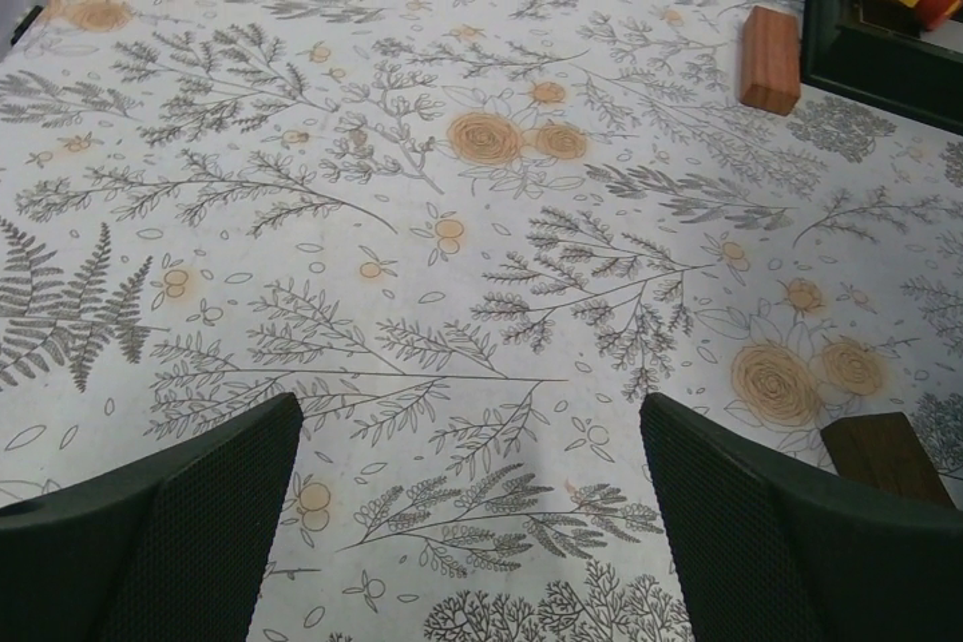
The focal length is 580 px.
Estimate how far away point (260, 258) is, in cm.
24.2
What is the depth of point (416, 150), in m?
0.29
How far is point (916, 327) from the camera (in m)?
0.27
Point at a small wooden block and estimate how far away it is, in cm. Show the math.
Pixel: (771, 36)
Edge pixels: (741, 59), (797, 61)
Size in the image = √((797 − 741)² + (61 − 59)²) = 56 px
True size ≈ 3.2 cm
Distance = focal length × true size / size in the image = 580 × 3.2 / 56 = 33.1 cm
